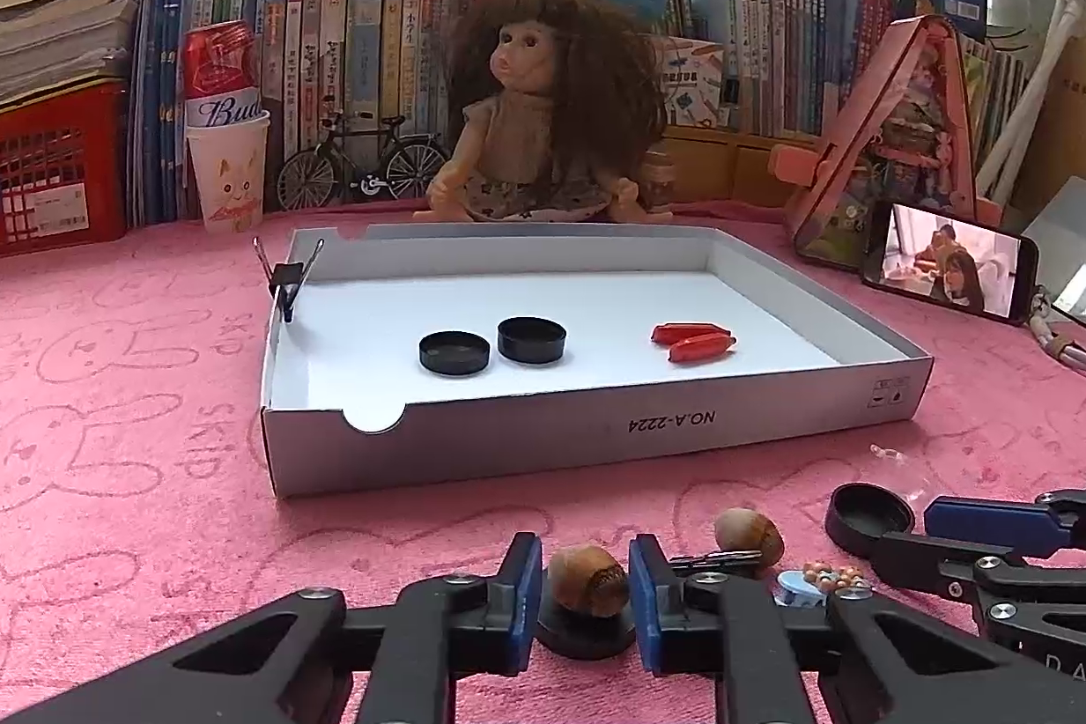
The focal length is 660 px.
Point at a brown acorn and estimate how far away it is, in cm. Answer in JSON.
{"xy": [590, 580], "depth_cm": 16.2}
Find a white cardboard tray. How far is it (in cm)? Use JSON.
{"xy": [594, 426], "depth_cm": 23.8}
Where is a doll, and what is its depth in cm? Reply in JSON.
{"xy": [550, 109], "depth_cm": 52.4}
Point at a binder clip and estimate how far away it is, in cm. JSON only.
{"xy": [288, 277], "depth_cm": 29.6}
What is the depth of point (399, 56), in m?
0.568
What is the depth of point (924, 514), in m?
0.220
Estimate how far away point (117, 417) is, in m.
0.236
